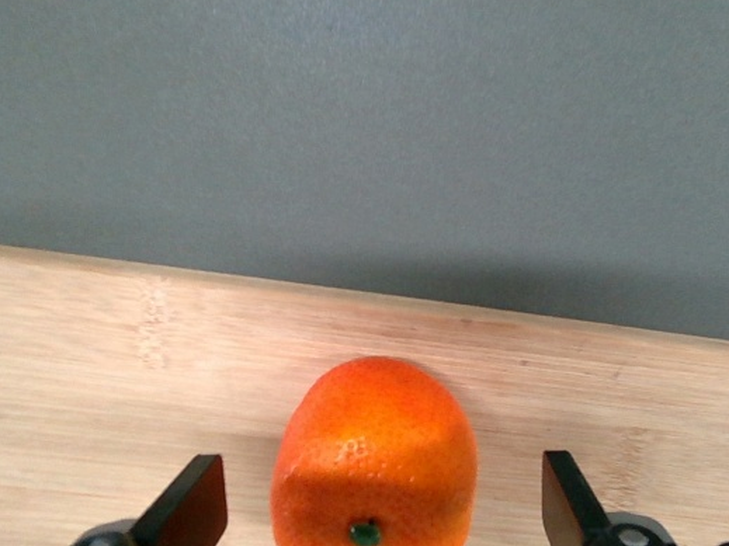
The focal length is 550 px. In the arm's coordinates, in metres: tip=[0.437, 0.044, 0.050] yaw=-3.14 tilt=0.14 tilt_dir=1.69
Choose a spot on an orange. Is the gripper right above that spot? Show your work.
Orange: pixel (377, 465)
Spot straight below the gripper: (385, 488)
Error right in the picture ~ -0.002 m
Error up in the picture ~ 0.017 m
Picture right, in the arm's axes = (cos(yaw), sin(yaw)) = (cos(-3.14), sin(-3.14)) = (-1.000, -0.002)
Picture up, in the arm's axes = (-sin(yaw), cos(yaw)) = (0.002, -1.000)
Move = error right * picture right + error up * picture up = -0.002 * (-1.000, -0.002) + 0.017 * (0.002, -1.000) = (0.002, -0.017) m
Goal = tip + move = (0.437, 0.044) + (0.002, -0.017) = (0.439, 0.027) m
Length of the move = sqrt(0.002**2 + (-0.017)**2) = 0.017 m
Lined up (within 0.02 m)? 0.017 < 0.02, so yes
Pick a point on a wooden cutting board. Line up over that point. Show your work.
Wooden cutting board: pixel (111, 371)
Spot straight below the gripper: (385, 488)
Error right in the picture ~ -0.102 m
Error up in the picture ~ 0.023 m
Picture right, in the arm's axes = (cos(yaw), sin(yaw)) = (cos(-3.14), sin(-3.14)) = (-1.000, -0.002)
Picture up, in the arm's axes = (-sin(yaw), cos(yaw)) = (0.002, -1.000)
Move = error right * picture right + error up * picture up = -0.102 * (-1.000, -0.002) + 0.023 * (0.002, -1.000) = (0.102, -0.023) m
Goal = tip + move = (0.437, 0.044) + (0.102, -0.023) = (0.539, 0.021) m
Length of the move = sqrt(0.102**2 + (-0.023)**2) = 0.105 m
Lined up before moving (within 0.02 m)? 0.105 >= 0.02, so no
